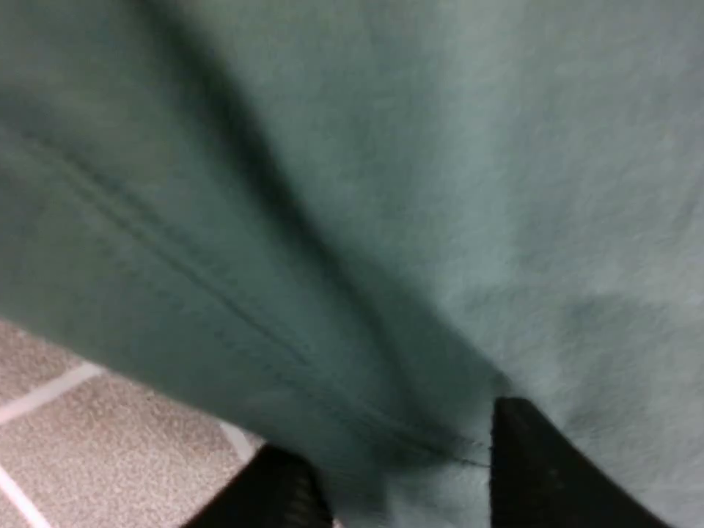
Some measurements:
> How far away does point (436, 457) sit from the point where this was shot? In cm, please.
11.9cm.
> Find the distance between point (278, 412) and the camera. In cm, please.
11.4cm.
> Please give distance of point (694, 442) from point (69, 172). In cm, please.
12.1cm.
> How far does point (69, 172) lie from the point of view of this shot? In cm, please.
10.1cm.
